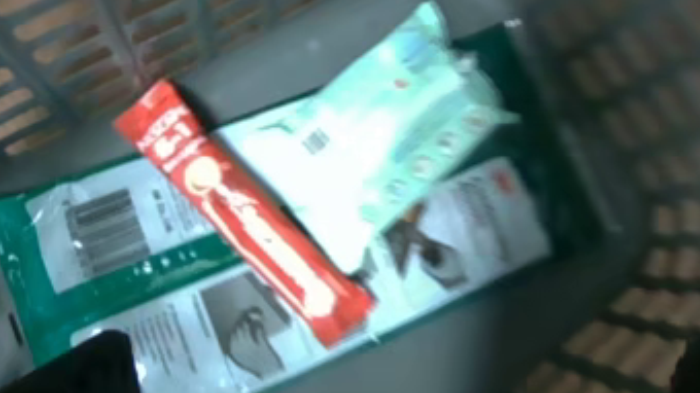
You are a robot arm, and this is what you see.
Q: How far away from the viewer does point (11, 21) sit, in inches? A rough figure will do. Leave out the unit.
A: 9
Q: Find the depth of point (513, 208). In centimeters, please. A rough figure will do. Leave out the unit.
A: 38
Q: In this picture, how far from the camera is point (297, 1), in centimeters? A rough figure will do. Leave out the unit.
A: 35
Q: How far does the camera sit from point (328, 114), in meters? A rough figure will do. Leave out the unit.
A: 0.37
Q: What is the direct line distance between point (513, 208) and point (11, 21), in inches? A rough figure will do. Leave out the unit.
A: 10
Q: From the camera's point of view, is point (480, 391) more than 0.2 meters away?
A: Yes.
